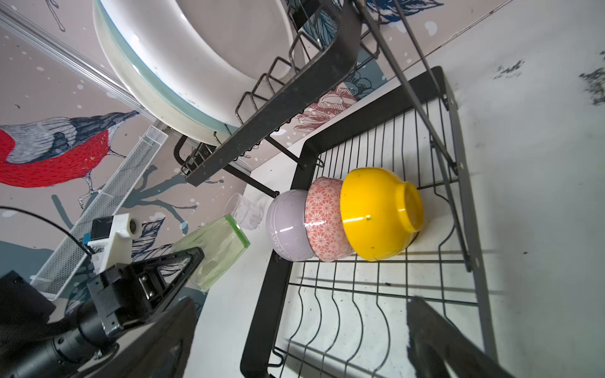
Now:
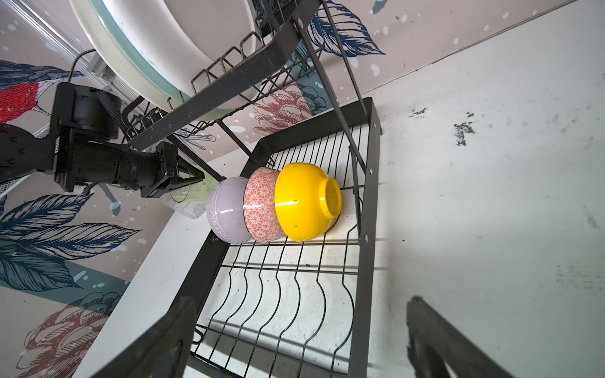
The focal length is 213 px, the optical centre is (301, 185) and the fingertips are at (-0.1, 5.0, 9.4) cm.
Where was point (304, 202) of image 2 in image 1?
[378, 217]
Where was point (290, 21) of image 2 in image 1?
[349, 2]
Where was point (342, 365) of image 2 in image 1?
out of view
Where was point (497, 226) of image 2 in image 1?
out of view
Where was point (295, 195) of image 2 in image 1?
[366, 209]
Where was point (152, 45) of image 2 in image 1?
[190, 82]
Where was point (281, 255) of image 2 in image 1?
[354, 272]
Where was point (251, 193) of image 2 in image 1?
[312, 212]
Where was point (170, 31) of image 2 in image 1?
[204, 59]
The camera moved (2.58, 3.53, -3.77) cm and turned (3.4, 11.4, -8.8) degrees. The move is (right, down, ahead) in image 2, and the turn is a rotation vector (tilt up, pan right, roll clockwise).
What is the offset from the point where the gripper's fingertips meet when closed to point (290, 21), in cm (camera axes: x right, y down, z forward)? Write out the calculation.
In image 1: (349, 2)
Lens distortion: small
Without the rotation = (349, 2) rotated by (-3.4, -11.4, 8.8) degrees = (329, 34)
Parallax in x = 329 - 290 = 39 px
Pixels from centre = 329 - 301 = 28 px
Depth = (focal length × move right - pixels from centre × move ahead) / parallax = (213 × 2.58 - 28 × (-3.77)) / 39 = (549.54 - (-105.56)) / 39 = 655.1 / 39 = 16.8 cm
Right of the camera ≈ -0.9 cm
Down from the camera ≈ -12.2 cm
Offset = (right, down, depth) - fingertips = (-0.9, -12.2, 16.8) - (-0.1, 5.0, 9.4) = (-0.8, -17.2, 7.4) cm
Is that point where the fingertips would close? no
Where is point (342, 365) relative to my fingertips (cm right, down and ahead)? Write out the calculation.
In image 1: out of view, so can't triangulate
Depth by eye ≈ 22.4 cm
Right of the camera ≈ 4.3 cm
Down from the camera ≈ 17.8 cm
Offset = (right, down, depth) - fingertips = (4.3, 17.8, 22.4) - (-0.1, 5.0, 9.4) = (4.4, 12.8, 13.0) cm
Is that point where the fingertips would close? no
